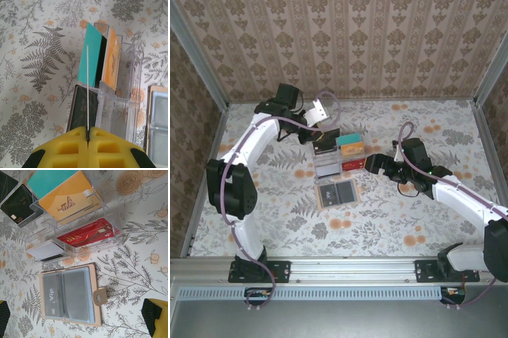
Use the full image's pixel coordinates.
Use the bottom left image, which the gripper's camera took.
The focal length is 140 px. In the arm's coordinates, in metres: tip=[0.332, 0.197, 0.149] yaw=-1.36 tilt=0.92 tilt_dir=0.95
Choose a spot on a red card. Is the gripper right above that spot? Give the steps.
Red card: pixel (86, 234)
Where the gripper would land: (137, 291)
Gap right in the picture ≈ -0.058 m
Gap up in the picture ≈ 0.089 m
Picture right, in the arm's axes = (cos(yaw), sin(yaw)) = (cos(-1.36), sin(-1.36)) = (0.209, -0.978)
Picture up, in the arm's axes = (-sin(yaw), cos(yaw)) = (0.978, 0.209)
Move = gap right × picture right + gap up × picture up = -0.058 × (0.209, -0.978) + 0.089 × (0.978, 0.209) = (0.075, 0.075) m
New position = tip + move = (0.332, 0.197) + (0.075, 0.075) = (0.407, 0.272) m
Distance to move = √(0.075² + 0.075²) = 0.106 m
Lined up (within 0.02 m)? 0.106 ≥ 0.02, so no
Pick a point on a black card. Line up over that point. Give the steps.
Black card: pixel (18, 205)
Where the gripper would land: (137, 291)
Gap right in the picture ≈ -0.155 m
Gap up in the picture ≈ 0.151 m
Picture right, in the arm's axes = (cos(yaw), sin(yaw)) = (cos(-1.36), sin(-1.36)) = (0.209, -0.978)
Picture up, in the arm's axes = (-sin(yaw), cos(yaw)) = (0.978, 0.209)
Move = gap right × picture right + gap up × picture up = -0.155 × (0.209, -0.978) + 0.151 × (0.978, 0.209) = (0.115, 0.183) m
New position = tip + move = (0.332, 0.197) + (0.115, 0.183) = (0.447, 0.380) m
Distance to move = √(0.115² + 0.183²) = 0.216 m
Lined up already (within 0.02 m)? 0.216 ≥ 0.02, so no
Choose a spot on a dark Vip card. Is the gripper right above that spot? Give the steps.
Dark Vip card: pixel (51, 297)
Where the gripper would land: (137, 291)
Gap right in the picture ≈ -0.174 m
Gap up in the picture ≈ -0.019 m
Picture right, in the arm's axes = (cos(yaw), sin(yaw)) = (cos(-1.36), sin(-1.36)) = (0.209, -0.978)
Picture up, in the arm's axes = (-sin(yaw), cos(yaw)) = (0.978, 0.209)
Move = gap right × picture right + gap up × picture up = -0.174 × (0.209, -0.978) + (-0.019) × (0.978, 0.209) = (-0.055, 0.166) m
New position = tip + move = (0.332, 0.197) + (-0.055, 0.166) = (0.277, 0.363) m
Distance to move = √((-0.055)² + 0.166²) = 0.175 m
Lined up (within 0.02 m)? 0.175 ≥ 0.02, so no
